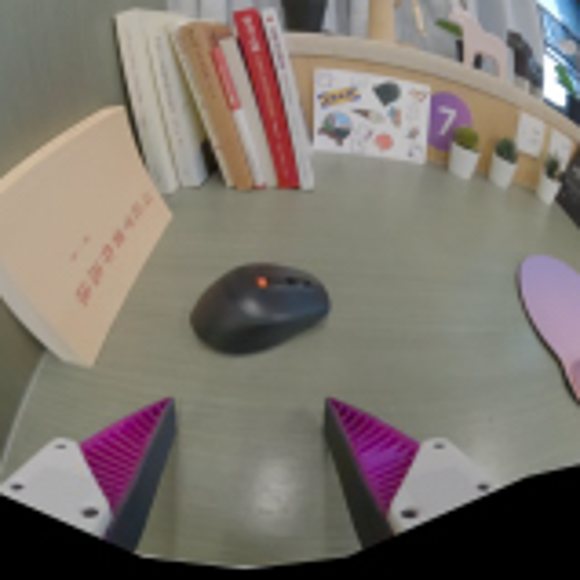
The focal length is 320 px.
depth to the surface at 60,366 (m)	0.210
point-to-point distance the surface at 293,505–the surface at 322,257 (m)	0.229
sensor-to-surface at 439,198 distance (m)	0.427
range to the surface at 322,257 (m)	0.320
